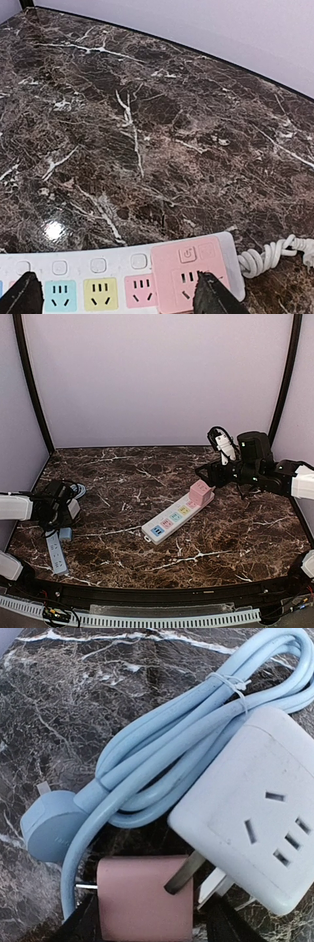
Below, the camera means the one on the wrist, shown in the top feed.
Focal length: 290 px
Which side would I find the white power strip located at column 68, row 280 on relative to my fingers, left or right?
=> left
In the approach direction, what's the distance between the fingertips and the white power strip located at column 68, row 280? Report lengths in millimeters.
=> 119 mm
